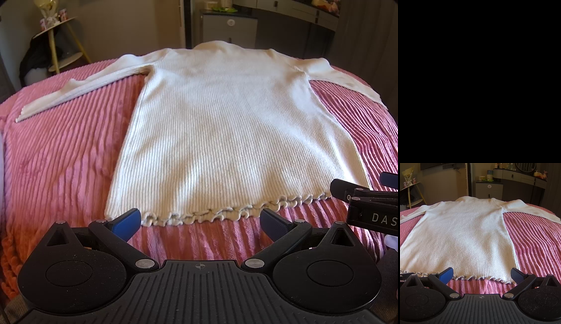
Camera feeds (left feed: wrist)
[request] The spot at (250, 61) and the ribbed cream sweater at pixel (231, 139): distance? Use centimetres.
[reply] Approximately 28.8 centimetres
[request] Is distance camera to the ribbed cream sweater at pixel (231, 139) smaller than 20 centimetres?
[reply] No
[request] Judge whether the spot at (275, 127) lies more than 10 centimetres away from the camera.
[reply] Yes
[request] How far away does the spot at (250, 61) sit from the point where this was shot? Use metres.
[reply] Approximately 0.401 metres
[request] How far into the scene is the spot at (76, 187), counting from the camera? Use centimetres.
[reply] Approximately 20.3 centimetres
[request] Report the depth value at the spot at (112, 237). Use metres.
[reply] Approximately 0.077 metres
